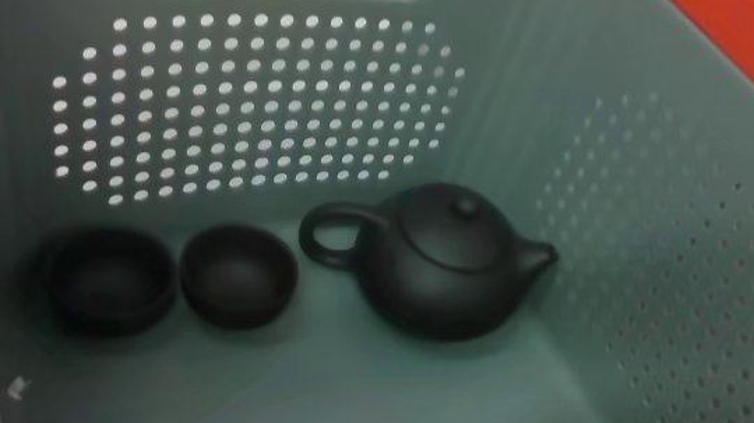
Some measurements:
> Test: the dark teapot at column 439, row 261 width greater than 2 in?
yes
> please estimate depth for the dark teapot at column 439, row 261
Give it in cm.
36
